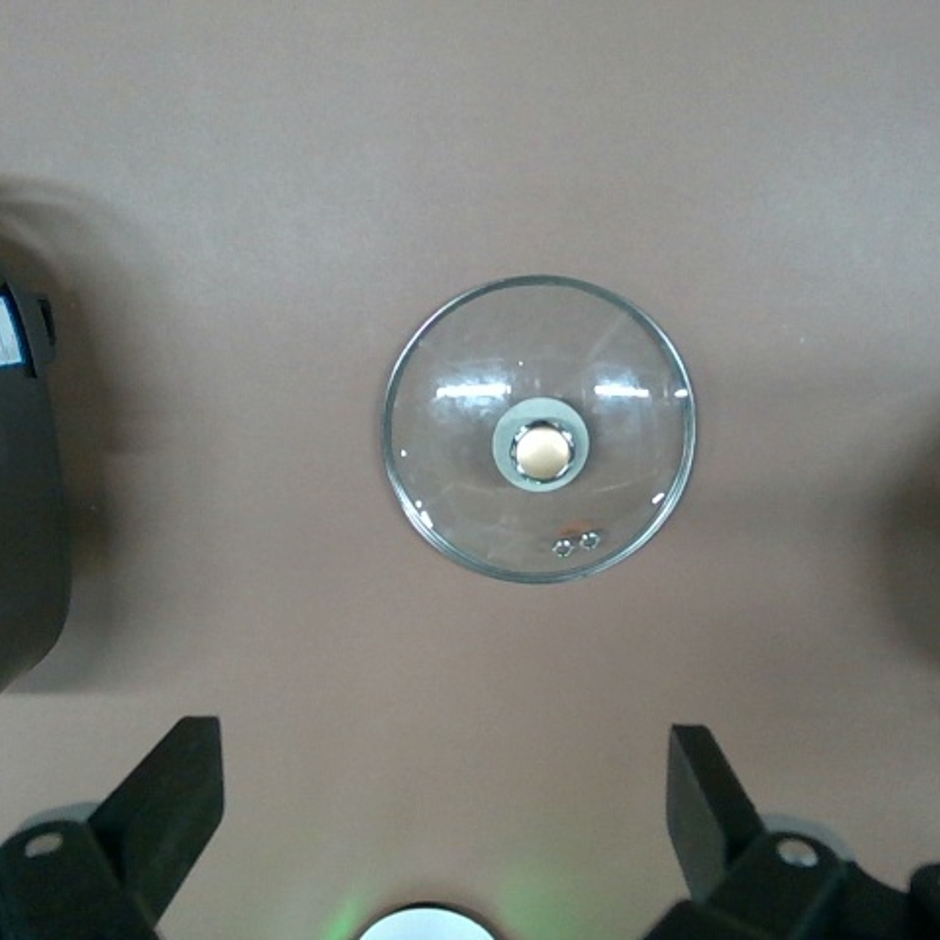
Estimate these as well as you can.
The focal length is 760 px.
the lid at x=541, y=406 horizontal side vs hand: Right.
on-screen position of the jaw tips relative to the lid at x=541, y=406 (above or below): Below.
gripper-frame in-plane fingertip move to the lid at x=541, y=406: Right by 4.4 centimetres and up by 8.0 centimetres.
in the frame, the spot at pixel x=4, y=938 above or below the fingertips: Below.
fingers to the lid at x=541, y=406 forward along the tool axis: 39.6 centimetres.
